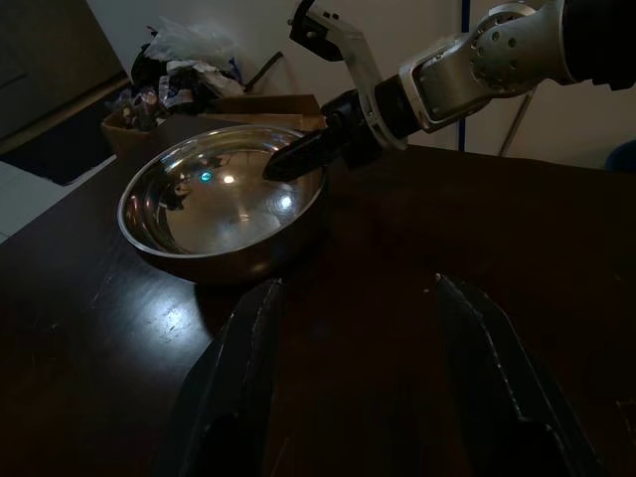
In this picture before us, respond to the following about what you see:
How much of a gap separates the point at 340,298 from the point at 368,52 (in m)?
0.20

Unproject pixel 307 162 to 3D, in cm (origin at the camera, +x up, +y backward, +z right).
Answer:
(6.3, -35.2, -1.1)

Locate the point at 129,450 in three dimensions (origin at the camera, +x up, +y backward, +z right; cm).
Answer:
(-14.0, -25.9, -12.3)

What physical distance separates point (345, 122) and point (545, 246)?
0.19m

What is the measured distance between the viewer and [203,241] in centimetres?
37.0

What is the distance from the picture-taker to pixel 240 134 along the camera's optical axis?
1.324 feet

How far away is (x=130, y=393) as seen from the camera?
28.9 cm

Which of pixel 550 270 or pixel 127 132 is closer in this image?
pixel 550 270

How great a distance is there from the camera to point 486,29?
0.28 m

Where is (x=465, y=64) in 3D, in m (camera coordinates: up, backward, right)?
(0.124, -0.292, 0.105)

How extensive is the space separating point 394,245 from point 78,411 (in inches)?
10.72

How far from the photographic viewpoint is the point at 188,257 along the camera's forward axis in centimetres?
29.0

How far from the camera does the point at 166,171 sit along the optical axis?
15.30 inches

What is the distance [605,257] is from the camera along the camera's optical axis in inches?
12.01

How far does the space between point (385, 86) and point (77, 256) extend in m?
0.35

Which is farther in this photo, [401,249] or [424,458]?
[401,249]

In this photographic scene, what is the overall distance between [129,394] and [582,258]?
35.2 cm

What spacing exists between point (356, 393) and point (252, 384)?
206mm

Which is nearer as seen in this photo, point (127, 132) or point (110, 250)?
point (110, 250)

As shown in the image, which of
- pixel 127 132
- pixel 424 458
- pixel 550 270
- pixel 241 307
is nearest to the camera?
pixel 241 307

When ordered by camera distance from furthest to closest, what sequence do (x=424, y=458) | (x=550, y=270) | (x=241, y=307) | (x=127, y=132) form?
(x=127, y=132) > (x=550, y=270) > (x=424, y=458) > (x=241, y=307)

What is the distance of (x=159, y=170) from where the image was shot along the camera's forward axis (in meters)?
0.38

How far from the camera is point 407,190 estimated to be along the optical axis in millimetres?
399
